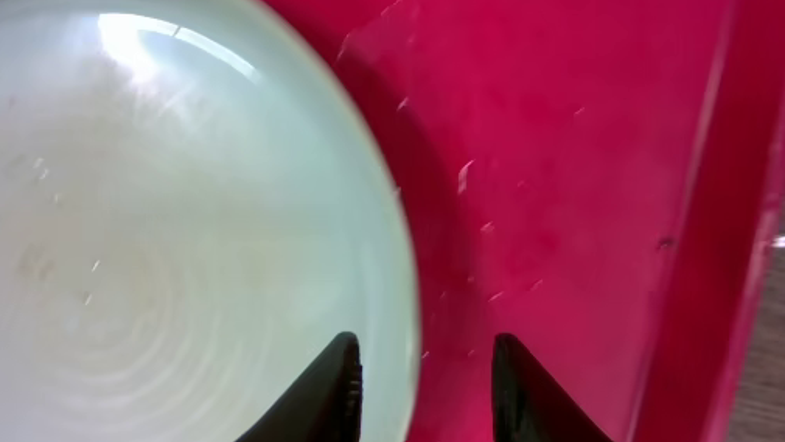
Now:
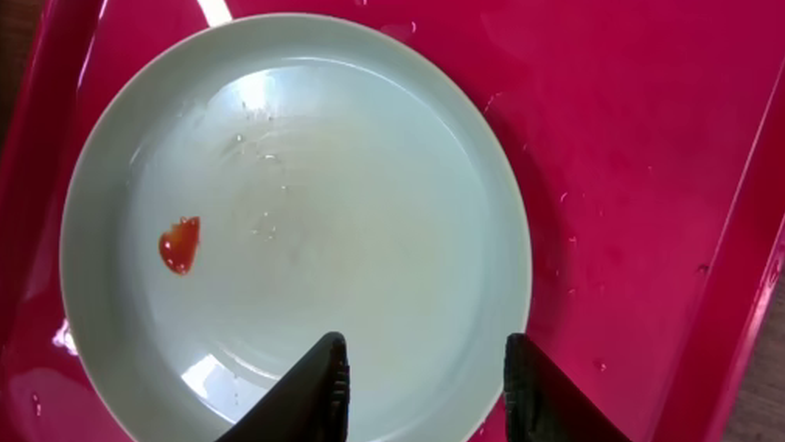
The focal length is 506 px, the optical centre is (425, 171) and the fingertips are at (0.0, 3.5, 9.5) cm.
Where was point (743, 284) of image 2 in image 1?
[727, 258]
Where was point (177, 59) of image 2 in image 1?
out of view
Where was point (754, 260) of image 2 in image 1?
[735, 226]
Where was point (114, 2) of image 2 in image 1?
out of view
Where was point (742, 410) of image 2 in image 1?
[733, 419]
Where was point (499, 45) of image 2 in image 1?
out of view
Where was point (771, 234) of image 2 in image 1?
[755, 187]
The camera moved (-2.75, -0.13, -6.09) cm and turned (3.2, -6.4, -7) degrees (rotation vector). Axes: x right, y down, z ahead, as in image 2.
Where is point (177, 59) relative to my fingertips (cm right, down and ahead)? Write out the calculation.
Same point in image 1: out of view, so can't triangulate
Estimated depth ≈ 19.8 cm
Right of the camera = (x - centre x) × depth / focal length = (177 - 425) × 19.8 / 506 = -9.7 cm
Down from the camera = (y - centre y) × depth / focal length = (59 - 171) × 19.8 / 506 = -4.4 cm
Offset = (right, down, depth) - fingertips = (-9.7, -4.4, 19.8) - (0.0, 3.5, 9.5) = (-9.7, -7.9, 10.3) cm
If I closed now, would that point be between the fingertips? no
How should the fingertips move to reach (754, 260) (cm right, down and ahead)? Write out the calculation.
Same point in image 1: (735, 226)
Lens distortion: small
Without the rotation = (735, 226) rotated by (-3.2, 6.4, 7) degrees = (811, 305)
Shift in x = 811 - 754 = 57 px
Pixels from centre = 811 - 425 = 386 px
Depth = (focal length × move right - pixels from centre × move ahead) / shift = (506 × (-2.75) - 386 × (-6.09)) / 57 = (-1391.5 - (-2350.74)) / 57 = 959.24 / 57 = 16.8 cm
Right of the camera = (x - centre x) × depth / focal length = (754 - 425) × 16.8 / 506 = 10.9 cm
Down from the camera = (y - centre y) × depth / focal length = (260 - 171) × 16.8 / 506 = 3.0 cm
Offset = (right, down, depth) - fingertips = (10.9, 3.0, 16.8) - (0.0, 3.5, 9.5) = (10.9, -0.5, 7.3) cm
If I closed now, would that point be between the fingertips? no
